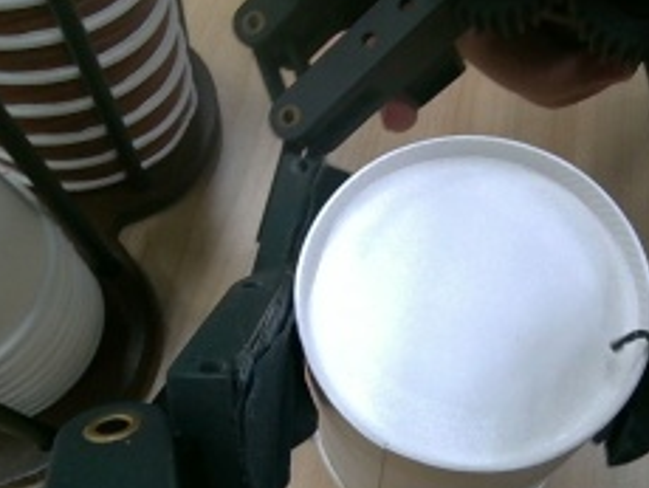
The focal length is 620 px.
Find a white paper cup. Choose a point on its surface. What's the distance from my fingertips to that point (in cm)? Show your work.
Where the fingertips would meet: at (460, 315), depth ≈ 11.2 cm
White paper cup: at (475, 283), depth ≈ 8.8 cm
Ahead = object depth - fingertip depth = 8.8 - 11.2 = -2.4 cm
Right of the fingertips ≈ 0.0 cm
Down from the fingertips ≈ -0.5 cm
Straight-line distance = √(ahead² + right² + down²) = √((-2.4)² + 0.0² + (-0.5)²) = 2.5 cm
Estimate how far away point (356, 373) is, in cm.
8.1
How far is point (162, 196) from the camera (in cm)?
24.7
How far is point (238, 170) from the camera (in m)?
0.265
